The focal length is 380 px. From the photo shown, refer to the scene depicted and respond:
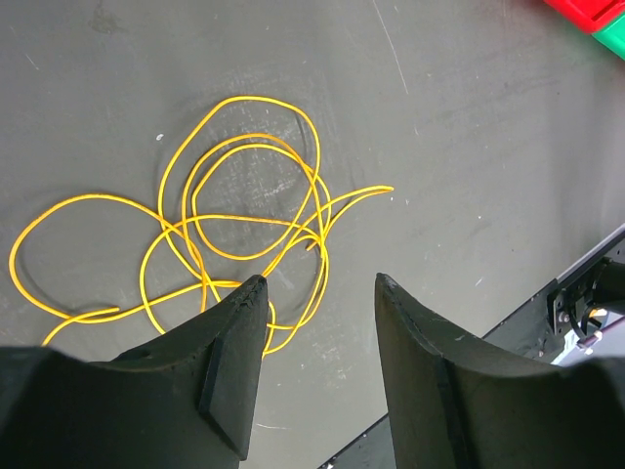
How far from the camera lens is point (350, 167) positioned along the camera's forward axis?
26.6cm

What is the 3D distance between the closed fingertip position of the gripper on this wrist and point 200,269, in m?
0.094

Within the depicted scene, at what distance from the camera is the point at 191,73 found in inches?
7.88

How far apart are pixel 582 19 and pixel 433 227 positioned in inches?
8.31

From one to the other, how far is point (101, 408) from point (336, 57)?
0.791ft

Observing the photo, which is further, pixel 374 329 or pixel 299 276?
pixel 374 329

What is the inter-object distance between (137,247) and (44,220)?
0.143 feet

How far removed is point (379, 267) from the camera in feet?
0.986

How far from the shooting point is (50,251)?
0.606 feet

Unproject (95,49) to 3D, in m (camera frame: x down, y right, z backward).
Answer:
(-0.087, -0.104, -0.176)

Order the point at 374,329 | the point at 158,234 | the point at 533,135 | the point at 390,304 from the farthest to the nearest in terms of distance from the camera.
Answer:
the point at 533,135
the point at 374,329
the point at 158,234
the point at 390,304

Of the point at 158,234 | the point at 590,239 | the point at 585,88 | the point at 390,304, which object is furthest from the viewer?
the point at 590,239

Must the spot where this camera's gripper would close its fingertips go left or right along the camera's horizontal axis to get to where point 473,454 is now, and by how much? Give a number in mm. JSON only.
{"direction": "right", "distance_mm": 23}

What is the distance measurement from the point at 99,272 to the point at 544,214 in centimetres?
41.8

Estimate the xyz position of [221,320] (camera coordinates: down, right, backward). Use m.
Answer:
(0.022, -0.024, -0.096)

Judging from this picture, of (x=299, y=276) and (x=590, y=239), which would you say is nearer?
(x=299, y=276)

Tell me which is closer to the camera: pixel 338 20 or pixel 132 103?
pixel 132 103

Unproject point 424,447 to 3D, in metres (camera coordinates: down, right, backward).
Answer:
(0.042, 0.021, -0.076)

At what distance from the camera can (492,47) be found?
312 millimetres

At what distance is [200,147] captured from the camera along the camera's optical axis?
0.692ft

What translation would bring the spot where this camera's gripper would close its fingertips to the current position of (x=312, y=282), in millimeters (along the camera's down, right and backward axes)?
(15, -5, -121)

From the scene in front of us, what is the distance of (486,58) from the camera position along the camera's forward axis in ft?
1.022

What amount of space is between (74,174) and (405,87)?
21.8cm

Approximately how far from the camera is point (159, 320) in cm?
22.0

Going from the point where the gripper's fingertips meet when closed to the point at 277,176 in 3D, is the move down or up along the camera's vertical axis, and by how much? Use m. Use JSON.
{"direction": "up", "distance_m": 0.056}

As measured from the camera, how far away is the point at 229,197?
226 mm

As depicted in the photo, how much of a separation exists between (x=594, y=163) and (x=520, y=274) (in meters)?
0.166
